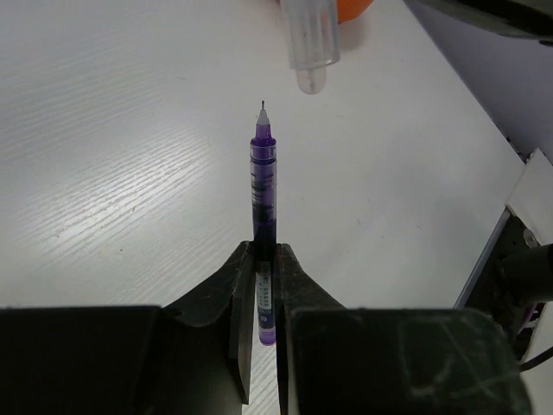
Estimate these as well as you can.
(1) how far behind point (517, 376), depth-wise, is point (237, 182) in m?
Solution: By about 0.26 m.
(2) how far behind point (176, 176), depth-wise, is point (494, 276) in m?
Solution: By about 0.13 m.
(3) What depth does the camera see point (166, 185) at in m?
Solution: Approximately 0.26 m.
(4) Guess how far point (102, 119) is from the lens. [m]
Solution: I'd estimate 0.26 m.
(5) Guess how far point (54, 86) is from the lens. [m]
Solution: Looks like 0.25 m.
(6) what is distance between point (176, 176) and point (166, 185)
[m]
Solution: Estimated: 0.01 m.
